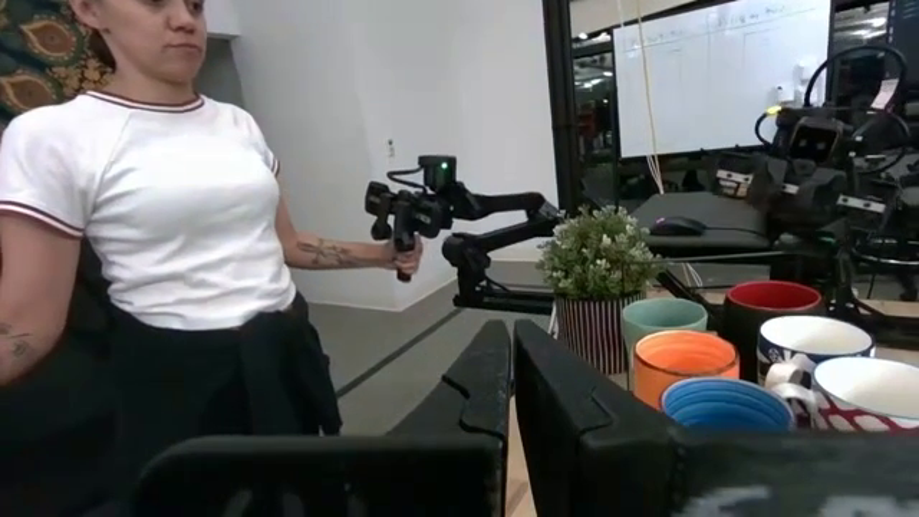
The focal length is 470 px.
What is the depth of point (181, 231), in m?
0.709
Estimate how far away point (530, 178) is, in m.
3.164
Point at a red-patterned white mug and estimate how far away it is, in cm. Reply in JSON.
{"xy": [859, 397], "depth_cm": 32.7}
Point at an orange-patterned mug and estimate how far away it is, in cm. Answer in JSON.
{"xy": [678, 354], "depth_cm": 42.0}
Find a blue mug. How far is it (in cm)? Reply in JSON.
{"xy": [710, 402], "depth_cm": 36.1}
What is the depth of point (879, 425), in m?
0.300
